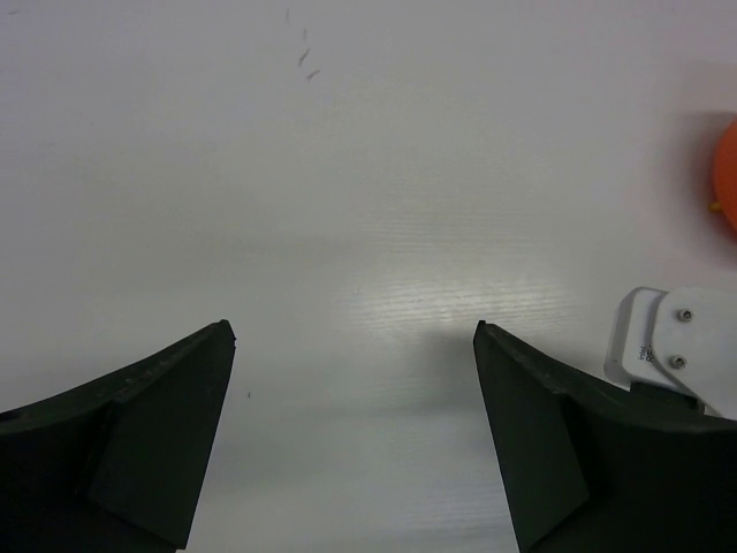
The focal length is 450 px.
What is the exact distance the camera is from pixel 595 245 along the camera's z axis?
389 millimetres

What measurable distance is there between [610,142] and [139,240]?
408mm

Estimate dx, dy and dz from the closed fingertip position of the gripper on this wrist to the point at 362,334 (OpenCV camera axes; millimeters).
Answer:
(-2, 26, 200)

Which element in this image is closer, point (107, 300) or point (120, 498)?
point (120, 498)

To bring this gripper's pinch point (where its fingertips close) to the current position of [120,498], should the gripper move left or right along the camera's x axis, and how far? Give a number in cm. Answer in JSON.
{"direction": "left", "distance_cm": 4.1}

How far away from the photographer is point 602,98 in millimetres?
412

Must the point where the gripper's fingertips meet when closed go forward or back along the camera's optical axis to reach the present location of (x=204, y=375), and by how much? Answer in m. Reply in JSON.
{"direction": "back", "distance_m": 0.024}

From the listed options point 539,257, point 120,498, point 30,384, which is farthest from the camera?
point 539,257

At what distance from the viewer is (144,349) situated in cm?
32.6

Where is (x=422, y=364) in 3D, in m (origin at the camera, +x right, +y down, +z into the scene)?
(0.038, 0.068, 0.352)

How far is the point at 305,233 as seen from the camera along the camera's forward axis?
1.165 feet

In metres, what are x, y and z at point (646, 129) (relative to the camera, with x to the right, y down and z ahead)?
(0.254, -0.136, 0.414)

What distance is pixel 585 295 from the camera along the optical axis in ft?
1.249

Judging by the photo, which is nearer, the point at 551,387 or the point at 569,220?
the point at 551,387

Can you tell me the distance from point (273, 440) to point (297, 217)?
0.169 metres

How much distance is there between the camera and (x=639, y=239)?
396 millimetres

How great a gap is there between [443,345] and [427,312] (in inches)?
1.12

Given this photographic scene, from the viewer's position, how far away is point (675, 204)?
0.407 meters

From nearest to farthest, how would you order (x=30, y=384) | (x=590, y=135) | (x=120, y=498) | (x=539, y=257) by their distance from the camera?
(x=120, y=498) → (x=30, y=384) → (x=539, y=257) → (x=590, y=135)

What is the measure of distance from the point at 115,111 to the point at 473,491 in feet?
1.327

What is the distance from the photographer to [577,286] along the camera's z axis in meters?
0.381

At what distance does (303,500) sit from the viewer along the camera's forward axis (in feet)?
1.067

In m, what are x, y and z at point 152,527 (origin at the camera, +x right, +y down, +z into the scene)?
(-0.047, 0.054, 0.096)

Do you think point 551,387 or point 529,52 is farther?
point 529,52

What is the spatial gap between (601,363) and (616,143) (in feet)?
0.652

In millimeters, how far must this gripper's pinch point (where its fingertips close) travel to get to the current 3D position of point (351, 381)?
203

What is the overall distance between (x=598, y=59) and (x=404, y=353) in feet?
1.078
